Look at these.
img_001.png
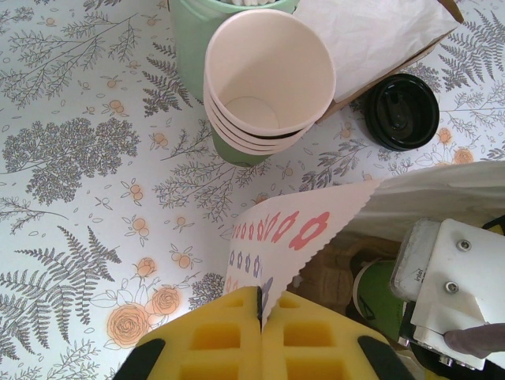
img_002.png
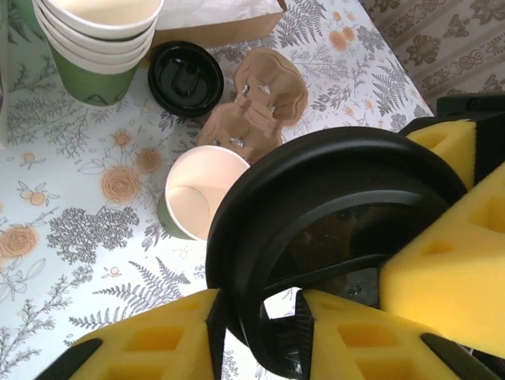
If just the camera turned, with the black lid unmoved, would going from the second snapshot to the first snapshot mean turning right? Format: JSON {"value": "no"}
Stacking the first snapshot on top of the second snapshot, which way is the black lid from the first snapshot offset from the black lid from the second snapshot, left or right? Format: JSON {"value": "right"}
